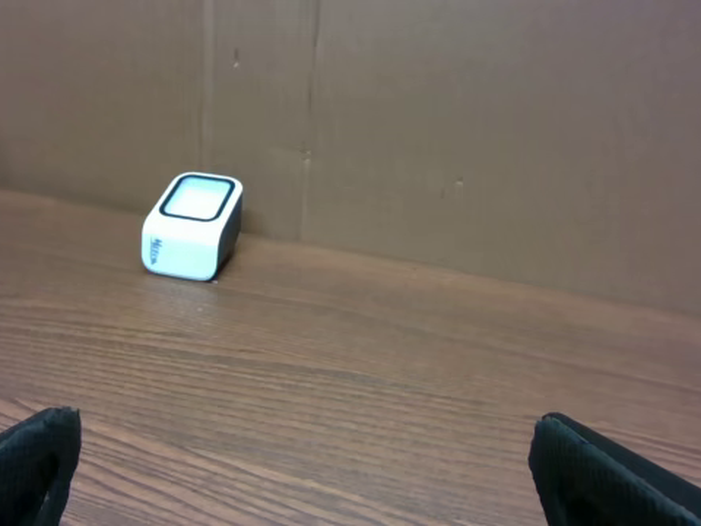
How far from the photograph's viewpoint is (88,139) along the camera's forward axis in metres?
0.648

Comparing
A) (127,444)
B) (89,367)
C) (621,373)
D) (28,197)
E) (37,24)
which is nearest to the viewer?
(127,444)

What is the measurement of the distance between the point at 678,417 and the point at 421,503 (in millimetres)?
255

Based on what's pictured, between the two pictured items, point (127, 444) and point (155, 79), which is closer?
point (127, 444)

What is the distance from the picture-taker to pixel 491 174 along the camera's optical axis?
0.574 metres

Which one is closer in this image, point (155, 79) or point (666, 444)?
point (666, 444)

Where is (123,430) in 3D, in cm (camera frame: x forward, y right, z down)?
(31.4, -15.7, 11.6)

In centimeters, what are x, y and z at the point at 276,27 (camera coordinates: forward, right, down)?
(54.8, -8.7, -27.7)

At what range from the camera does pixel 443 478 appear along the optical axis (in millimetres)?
322

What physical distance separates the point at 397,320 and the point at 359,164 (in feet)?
0.694

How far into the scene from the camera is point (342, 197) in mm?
616

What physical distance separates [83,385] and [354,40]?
1.476ft

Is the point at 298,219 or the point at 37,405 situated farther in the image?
the point at 298,219

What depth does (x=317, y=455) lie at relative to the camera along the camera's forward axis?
323 millimetres

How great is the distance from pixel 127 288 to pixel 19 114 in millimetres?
393

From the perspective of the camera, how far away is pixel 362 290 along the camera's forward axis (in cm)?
54.7

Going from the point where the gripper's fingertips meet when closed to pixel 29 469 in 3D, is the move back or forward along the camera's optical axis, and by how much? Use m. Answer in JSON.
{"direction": "back", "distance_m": 0.019}

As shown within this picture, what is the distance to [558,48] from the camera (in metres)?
0.513

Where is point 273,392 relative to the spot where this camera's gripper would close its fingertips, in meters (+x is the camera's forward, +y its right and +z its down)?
(0.277, -0.052, 0.068)

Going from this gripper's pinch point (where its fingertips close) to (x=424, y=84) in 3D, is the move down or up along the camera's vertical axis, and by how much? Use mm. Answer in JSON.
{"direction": "up", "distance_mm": 238}

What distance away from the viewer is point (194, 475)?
0.956ft

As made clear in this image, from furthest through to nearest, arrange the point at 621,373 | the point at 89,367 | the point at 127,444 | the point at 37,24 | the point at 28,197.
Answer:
the point at 28,197, the point at 37,24, the point at 621,373, the point at 89,367, the point at 127,444

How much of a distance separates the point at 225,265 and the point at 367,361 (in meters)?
0.228

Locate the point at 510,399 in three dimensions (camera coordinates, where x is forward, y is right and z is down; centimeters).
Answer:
(40.6, 13.1, 11.3)

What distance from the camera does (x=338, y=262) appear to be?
23.98 inches

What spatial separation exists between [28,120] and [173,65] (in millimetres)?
261

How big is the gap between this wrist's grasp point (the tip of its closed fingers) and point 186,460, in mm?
247
